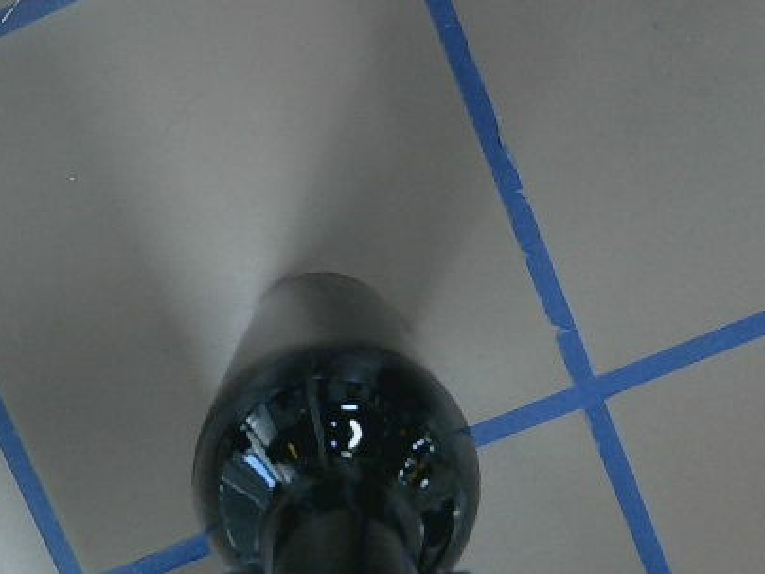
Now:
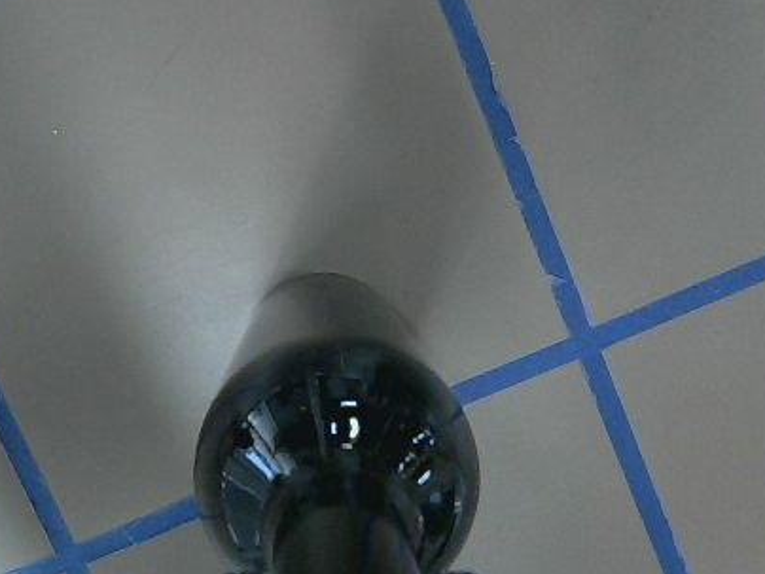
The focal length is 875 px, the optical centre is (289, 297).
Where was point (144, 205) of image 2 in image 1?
[158, 251]
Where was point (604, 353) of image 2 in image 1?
[608, 402]
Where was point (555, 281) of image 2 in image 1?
[559, 331]
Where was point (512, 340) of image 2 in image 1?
[516, 387]
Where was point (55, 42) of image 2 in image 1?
[74, 92]
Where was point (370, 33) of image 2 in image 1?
[379, 87]
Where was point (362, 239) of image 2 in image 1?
[370, 287]
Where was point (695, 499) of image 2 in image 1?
[696, 546]
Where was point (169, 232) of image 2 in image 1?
[181, 277]
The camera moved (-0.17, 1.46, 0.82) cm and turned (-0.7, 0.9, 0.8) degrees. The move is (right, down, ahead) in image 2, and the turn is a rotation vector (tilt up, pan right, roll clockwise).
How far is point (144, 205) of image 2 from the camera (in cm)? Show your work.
Match in image 1: (158, 251)
Lens distortion: small
Without the rotation = (158, 251) rotated by (0.7, -0.9, -0.8) degrees = (143, 242)
Shift in y = 242 − 205 = 37 px
Pixels from centre = 242 − 297 = -55 px
Depth = (focal length × move down − pixels from centre × move ahead) / shift = (875 × 1.46 − (-55) × 0.82) / 37 = (1277.5 − (-45.1)) / 37 = 1322.6 / 37 = 35.7 cm
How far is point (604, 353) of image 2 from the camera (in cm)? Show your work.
Match in image 1: (608, 402)
Lens distortion: small
Without the rotation = (608, 402) rotated by (0.7, -0.9, -0.8) degrees = (593, 386)
Shift in y = 386 − 353 = 33 px
Pixels from centre = 386 − 297 = 89 px
Depth = (focal length × move down − pixels from centre × move ahead) / shift = (875 × 1.46 − 89 × 0.82) / 33 = (1277.5 − 72.98) / 33 = 1204.52 / 33 = 36.5 cm
